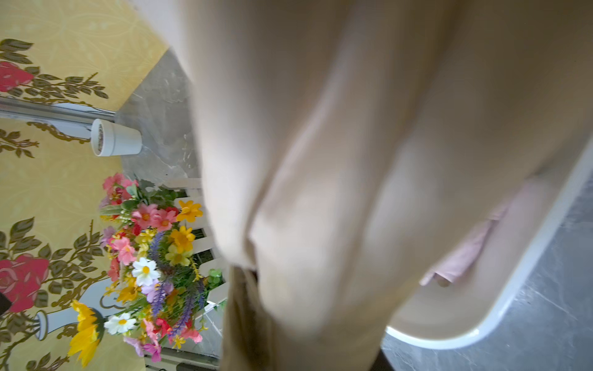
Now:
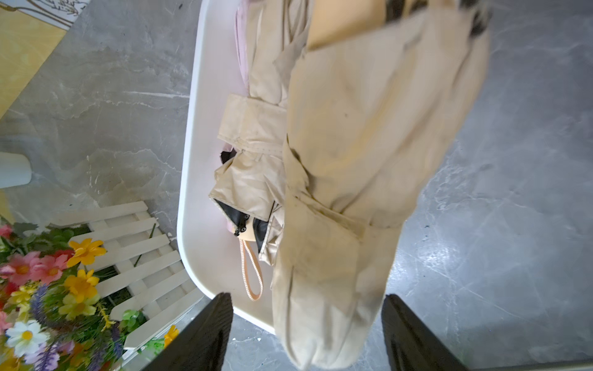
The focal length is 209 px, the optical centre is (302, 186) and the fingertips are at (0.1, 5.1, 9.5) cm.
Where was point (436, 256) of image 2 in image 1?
[550, 282]
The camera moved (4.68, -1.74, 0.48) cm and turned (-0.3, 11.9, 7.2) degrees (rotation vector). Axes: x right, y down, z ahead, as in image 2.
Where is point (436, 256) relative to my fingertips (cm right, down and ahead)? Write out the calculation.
Match in image 1: (550, 282)
Lens distortion: small
Without the rotation = (550, 282) rotated by (0.3, -11.9, -7.2) degrees = (472, 240)
Shift in x = 472 - 436 = 36 px
Pixels from centre = 472 - 302 = 170 px
Depth = (focal length * move right - pixels from centre * move ahead) / shift = (209 * 4.68 - 170 * 0.48) / 36 = (978.12 - 81.6) / 36 = 896.52 / 36 = 24.9 cm
Right of the camera: about 15.9 cm
Down from the camera: about 7.8 cm
From the fingertips = (right, down, depth) - fingertips = (15.9, 7.8, 24.9) - (0.1, 5.1, 9.5) = (15.8, 2.7, 15.4) cm
Between the fingers? no
